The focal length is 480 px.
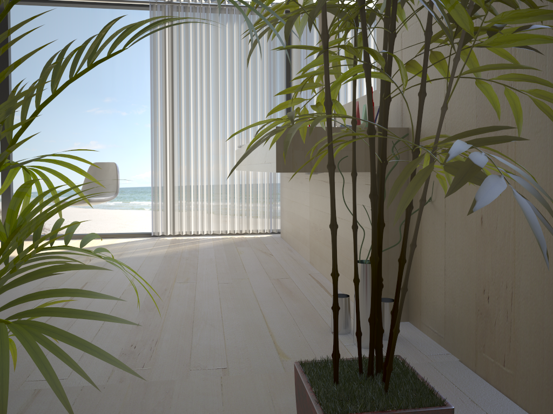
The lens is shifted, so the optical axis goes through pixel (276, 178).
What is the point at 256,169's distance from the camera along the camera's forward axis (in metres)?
2.49

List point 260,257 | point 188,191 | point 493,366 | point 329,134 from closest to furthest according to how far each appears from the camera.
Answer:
point 329,134
point 493,366
point 260,257
point 188,191

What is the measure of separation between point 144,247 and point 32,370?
2315mm

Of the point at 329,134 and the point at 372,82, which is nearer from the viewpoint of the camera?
the point at 329,134

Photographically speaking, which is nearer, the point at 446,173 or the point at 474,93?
the point at 446,173

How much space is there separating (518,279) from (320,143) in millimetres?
855

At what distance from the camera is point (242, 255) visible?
339 centimetres

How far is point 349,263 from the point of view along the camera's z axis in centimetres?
224

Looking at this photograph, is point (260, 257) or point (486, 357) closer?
point (486, 357)

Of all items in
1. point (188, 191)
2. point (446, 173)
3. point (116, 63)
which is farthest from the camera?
point (116, 63)

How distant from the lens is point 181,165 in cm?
419

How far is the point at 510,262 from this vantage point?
4.16 feet

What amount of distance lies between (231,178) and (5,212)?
1.95m

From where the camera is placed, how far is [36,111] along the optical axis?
65 centimetres

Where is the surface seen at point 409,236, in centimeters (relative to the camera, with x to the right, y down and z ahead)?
(53, 23, 190)

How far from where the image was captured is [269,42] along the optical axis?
4.29 meters

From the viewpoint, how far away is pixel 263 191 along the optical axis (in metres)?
4.31

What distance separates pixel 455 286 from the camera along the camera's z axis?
1.55m

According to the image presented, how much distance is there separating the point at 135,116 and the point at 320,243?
40.7 feet

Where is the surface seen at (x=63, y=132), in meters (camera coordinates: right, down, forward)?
(-6.04, -1.29, 13.56)

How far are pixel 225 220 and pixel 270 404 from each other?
306 cm

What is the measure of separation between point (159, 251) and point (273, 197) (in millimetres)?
1225

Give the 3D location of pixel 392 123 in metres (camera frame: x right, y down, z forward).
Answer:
(0.50, -0.23, 2.05)
